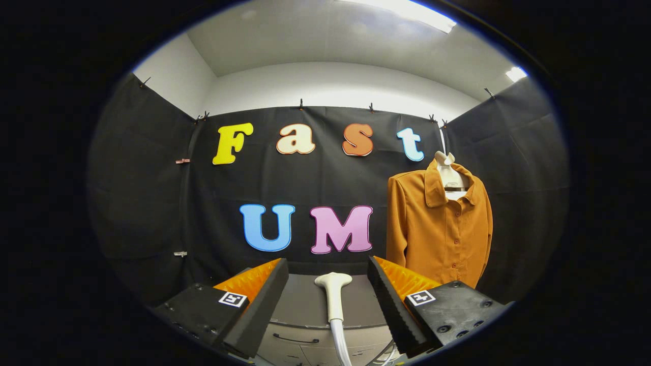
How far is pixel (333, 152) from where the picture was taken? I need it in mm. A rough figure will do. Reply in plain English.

Estimated at 995 mm.

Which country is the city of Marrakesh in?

Morocco

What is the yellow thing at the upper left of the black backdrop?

A letter F

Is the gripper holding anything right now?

No, its jaws are open and a white corded device sits beyond them without being gripped.

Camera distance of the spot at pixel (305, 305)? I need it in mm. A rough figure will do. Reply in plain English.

It's roughly 347 mm from the lens.

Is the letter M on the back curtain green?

No, the M is a pinkish purple.

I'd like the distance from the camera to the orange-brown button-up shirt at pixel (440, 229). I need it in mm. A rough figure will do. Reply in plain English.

I'd say 392 mm.

